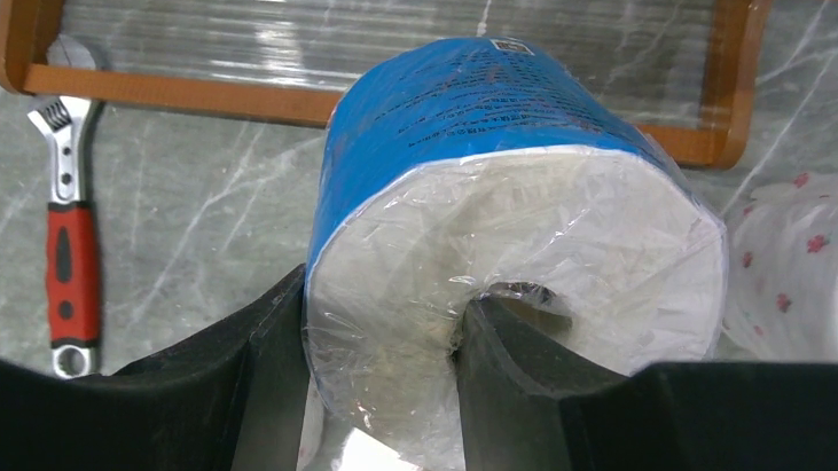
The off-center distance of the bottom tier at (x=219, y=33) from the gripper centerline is thirteen centimetres left.
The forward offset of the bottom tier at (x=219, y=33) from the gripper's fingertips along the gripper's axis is twenty-five centimetres.
